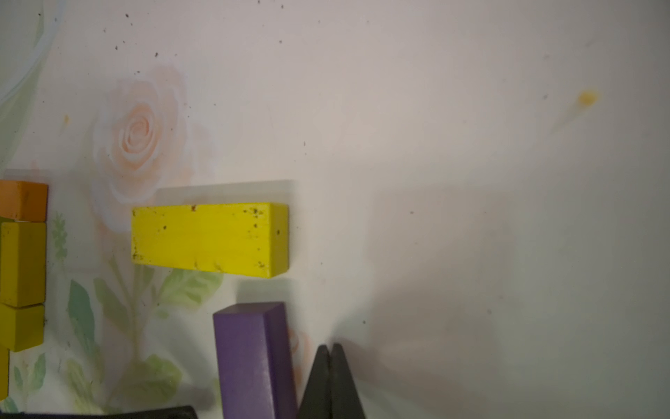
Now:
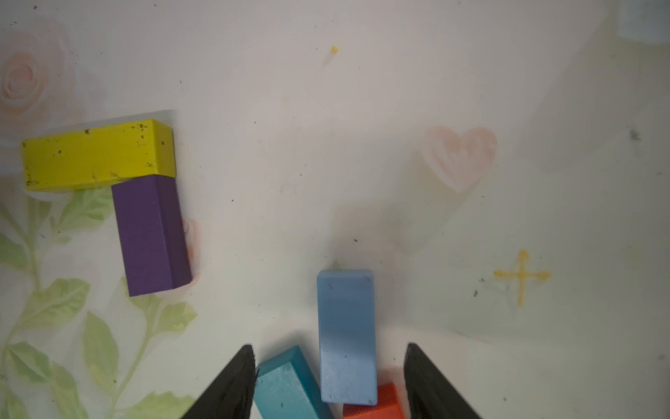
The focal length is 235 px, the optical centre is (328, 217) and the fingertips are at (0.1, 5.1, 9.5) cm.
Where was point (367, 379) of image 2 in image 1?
out of view
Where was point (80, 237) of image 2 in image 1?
[177, 316]
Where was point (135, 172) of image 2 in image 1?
[243, 270]
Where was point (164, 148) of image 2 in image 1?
[279, 239]
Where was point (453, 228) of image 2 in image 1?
out of view
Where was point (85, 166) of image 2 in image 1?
[188, 250]
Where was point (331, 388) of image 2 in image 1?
out of view
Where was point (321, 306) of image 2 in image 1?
out of view
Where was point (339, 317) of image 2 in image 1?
out of view
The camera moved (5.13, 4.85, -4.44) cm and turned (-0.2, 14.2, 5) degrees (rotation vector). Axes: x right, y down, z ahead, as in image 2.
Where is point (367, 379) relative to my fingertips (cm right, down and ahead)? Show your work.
Match in image 1: out of view, so can't triangulate
Depth by eye ≈ 12.0 cm
Right of the camera ≈ 2.0 cm
Down from the camera ≈ 7.7 cm
From the fingertips = (right, down, depth) - fingertips = (2.0, 7.7, 12.0) - (0.1, 5.1, 9.5) = (1.9, 2.6, 2.5) cm
Between the fingers? no
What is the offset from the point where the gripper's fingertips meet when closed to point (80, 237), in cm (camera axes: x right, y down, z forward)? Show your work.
Match in image 1: (177, 316)
Lens distortion: small
With the camera's turn undone = (177, 316) rotated by (0.2, -14.2, -5) degrees = (90, 356)
Disparity in y = 356 - 237 = 119 px
Pixels from centre = 356 - 217 = 139 px
Depth = (focal length · move down - pixels from centre · move ahead) / disparity = (235 · 4.85 - 139 · (-4.44)) / 119 = (1139.75 - (-617.16)) / 119 = 1756.91 / 119 = 14.8 cm
Right of the camera = (x - centre x) · depth / focal length = (80 - 328) · 14.8 / 235 = -15.6 cm
Down from the camera = (y - centre y) · depth / focal length = (237 - 217) · 14.8 / 235 = 1.3 cm
From the fingertips = (right, down, depth) - fingertips = (-15.6, 1.3, 14.8) - (0.1, 5.1, 9.5) = (-15.7, -3.8, 5.3) cm
Between the fingers? no
